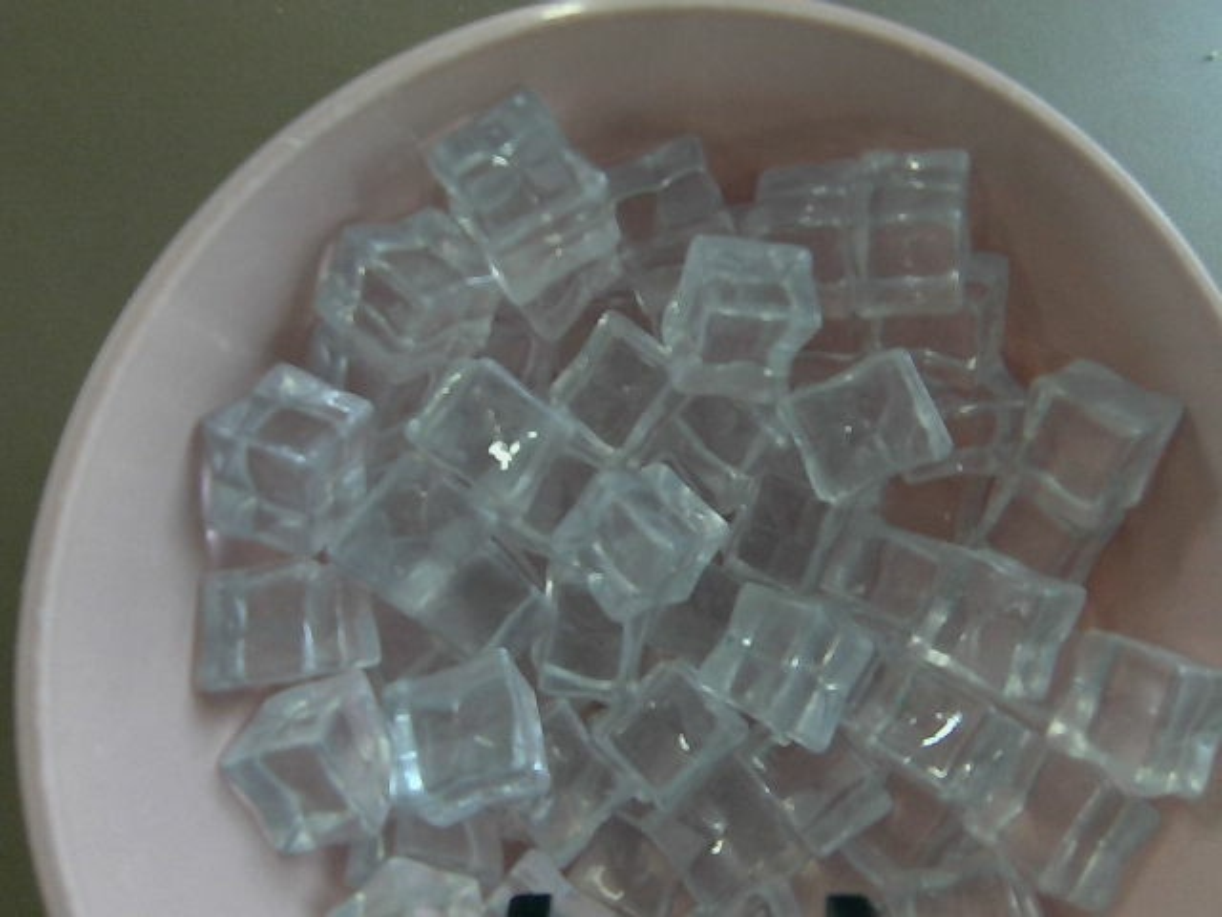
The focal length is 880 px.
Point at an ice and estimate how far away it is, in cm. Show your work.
Pixel: (640, 535)
Opposite edges: (594, 597), (683, 482)
Size in pixels = sqrt((683 - 594)**2 + (597 - 482)**2) = 145 px
True size ~ 2.9 cm
Distance = focal length * true size / size in pixels = 880 * 2.9 / 145 = 17.6 cm
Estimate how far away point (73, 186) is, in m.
0.204
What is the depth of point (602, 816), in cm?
17.7
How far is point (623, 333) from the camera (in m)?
0.174
